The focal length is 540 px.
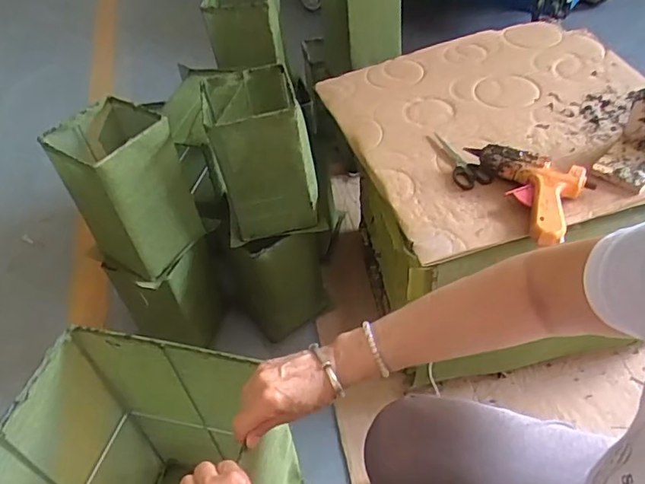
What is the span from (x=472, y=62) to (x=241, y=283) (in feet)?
2.238

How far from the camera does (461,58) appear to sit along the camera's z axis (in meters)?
1.136

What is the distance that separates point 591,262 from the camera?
1.339 ft

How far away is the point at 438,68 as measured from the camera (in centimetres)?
111.2

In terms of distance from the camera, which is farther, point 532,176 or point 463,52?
point 463,52

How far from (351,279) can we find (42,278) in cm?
78.4

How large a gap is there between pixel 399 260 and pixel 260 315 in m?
0.412

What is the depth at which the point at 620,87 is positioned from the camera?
1004 mm

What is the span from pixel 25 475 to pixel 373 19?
1006 mm

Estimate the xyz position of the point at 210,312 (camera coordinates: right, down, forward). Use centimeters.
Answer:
(-24.6, 15.4, 118.2)

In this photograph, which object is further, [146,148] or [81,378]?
[146,148]

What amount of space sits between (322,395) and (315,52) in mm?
1081

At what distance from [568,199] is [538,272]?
404mm

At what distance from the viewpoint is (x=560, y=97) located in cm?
100.5

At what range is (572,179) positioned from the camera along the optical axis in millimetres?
823

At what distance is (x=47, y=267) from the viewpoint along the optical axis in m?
1.370

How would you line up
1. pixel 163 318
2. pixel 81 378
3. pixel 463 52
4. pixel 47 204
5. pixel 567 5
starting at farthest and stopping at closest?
pixel 47 204 → pixel 567 5 → pixel 463 52 → pixel 163 318 → pixel 81 378

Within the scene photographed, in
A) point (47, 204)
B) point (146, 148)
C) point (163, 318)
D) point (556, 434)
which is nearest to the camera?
point (556, 434)

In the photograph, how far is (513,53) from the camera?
112.5cm

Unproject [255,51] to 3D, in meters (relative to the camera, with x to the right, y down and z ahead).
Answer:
(-0.140, -0.395, 1.119)

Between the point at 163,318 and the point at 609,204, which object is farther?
the point at 163,318

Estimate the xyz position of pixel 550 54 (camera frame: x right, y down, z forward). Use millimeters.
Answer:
(464, -382, 1099)

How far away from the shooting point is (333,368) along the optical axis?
53.6 centimetres
